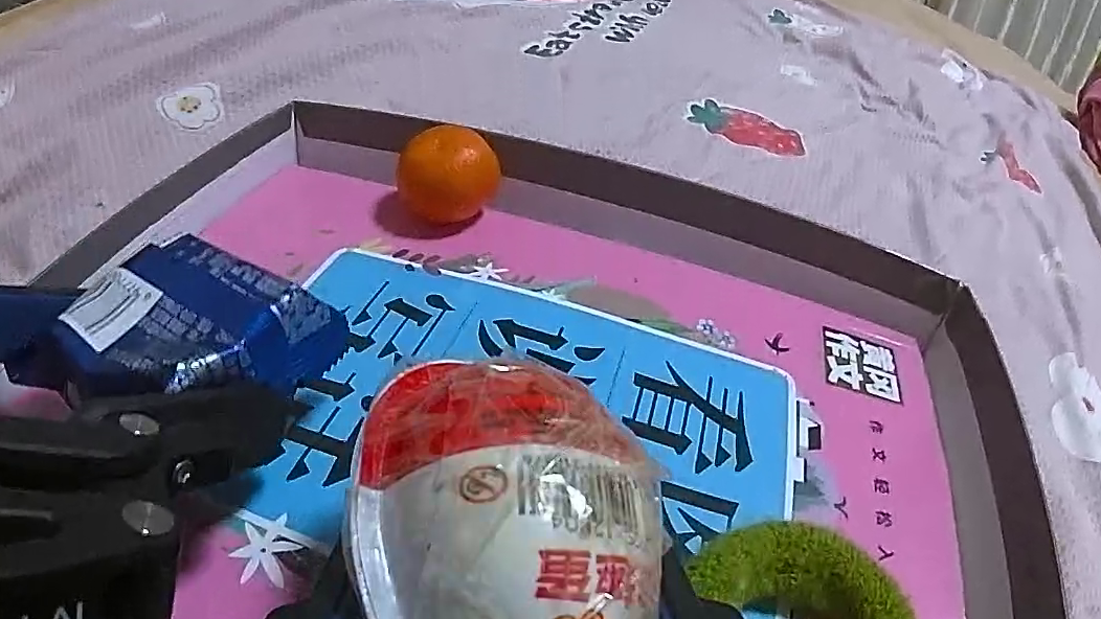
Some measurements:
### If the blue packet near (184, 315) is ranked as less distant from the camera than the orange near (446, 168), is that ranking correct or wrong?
correct

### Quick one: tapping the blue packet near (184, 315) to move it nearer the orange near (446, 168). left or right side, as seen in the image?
left

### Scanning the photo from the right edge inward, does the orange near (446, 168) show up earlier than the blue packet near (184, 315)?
yes

